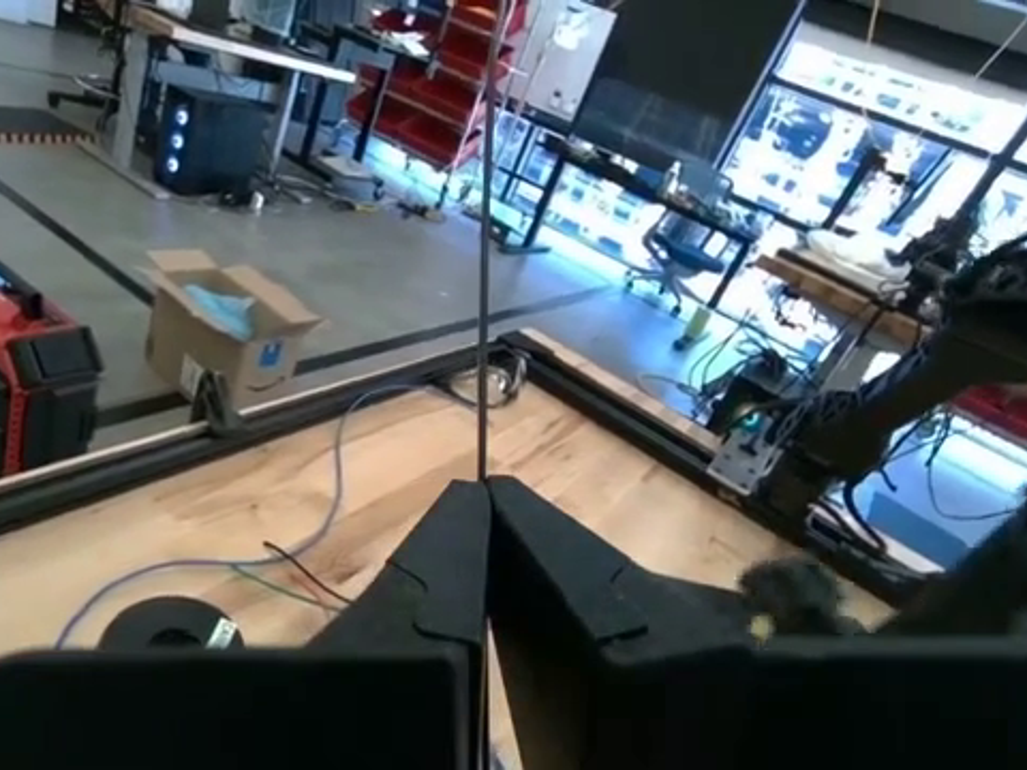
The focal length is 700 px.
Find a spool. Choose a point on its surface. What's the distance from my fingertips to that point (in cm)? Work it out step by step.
Where the fingertips would meet: at (494, 511), depth ≈ 11.0 cm
Spool: at (172, 621), depth ≈ 34.3 cm
Ahead = object depth - fingertip depth = 34.3 - 11.0 = 23.3 cm
Right of the fingertips ≈ -13.8 cm
Down from the fingertips ≈ 9.6 cm
Straight-line distance = sqrt(ahead^2 + right^2 + down^2) = sqrt(23.3^2 + (-13.8)^2 + 9.6^2) = 28.7 cm
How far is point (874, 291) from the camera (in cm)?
197.2
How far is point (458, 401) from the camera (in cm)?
73.6
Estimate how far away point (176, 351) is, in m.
2.01
